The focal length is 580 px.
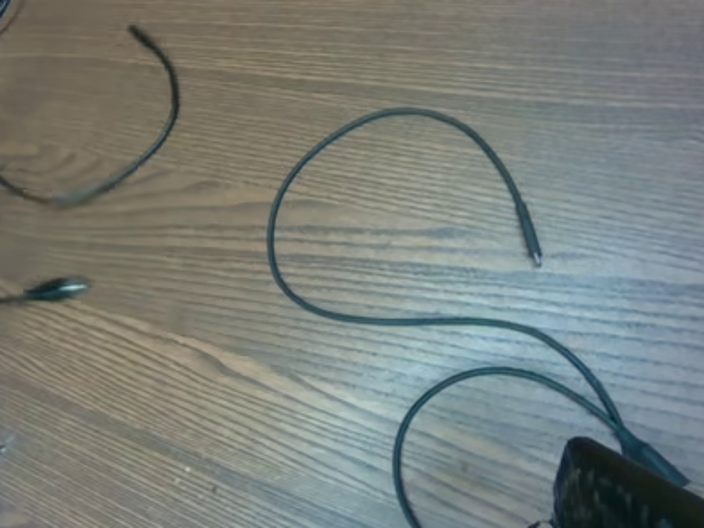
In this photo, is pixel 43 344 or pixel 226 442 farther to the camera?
pixel 43 344

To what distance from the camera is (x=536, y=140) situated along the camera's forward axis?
1.278 feet

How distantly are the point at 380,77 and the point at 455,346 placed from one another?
0.649 ft

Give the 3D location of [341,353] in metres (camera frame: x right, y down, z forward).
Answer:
(-0.008, 0.058, 0.385)

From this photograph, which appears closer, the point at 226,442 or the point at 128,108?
the point at 226,442

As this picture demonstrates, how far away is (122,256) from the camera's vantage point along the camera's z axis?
1.437 feet

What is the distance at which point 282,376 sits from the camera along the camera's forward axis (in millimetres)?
389

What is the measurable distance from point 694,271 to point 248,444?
0.942 feet

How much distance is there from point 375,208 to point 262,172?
91 millimetres

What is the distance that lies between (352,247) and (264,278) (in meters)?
0.066

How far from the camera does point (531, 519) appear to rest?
0.341 m

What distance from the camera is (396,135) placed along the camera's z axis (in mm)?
412

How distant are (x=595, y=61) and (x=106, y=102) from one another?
0.377 metres

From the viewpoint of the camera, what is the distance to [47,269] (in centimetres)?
45.2

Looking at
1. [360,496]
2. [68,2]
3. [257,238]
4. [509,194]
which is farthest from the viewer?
[68,2]

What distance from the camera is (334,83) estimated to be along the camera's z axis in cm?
43.2

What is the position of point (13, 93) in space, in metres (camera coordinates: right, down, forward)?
(-0.318, -0.161, 0.506)

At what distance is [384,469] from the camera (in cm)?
36.2

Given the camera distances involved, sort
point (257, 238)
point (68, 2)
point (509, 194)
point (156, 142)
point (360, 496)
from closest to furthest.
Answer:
point (360, 496), point (509, 194), point (257, 238), point (156, 142), point (68, 2)

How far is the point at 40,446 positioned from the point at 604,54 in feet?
1.585

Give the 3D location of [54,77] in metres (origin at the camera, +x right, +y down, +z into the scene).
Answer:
(-0.272, -0.171, 0.498)

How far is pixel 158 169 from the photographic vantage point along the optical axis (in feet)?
1.475

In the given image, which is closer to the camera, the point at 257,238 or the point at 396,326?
the point at 396,326
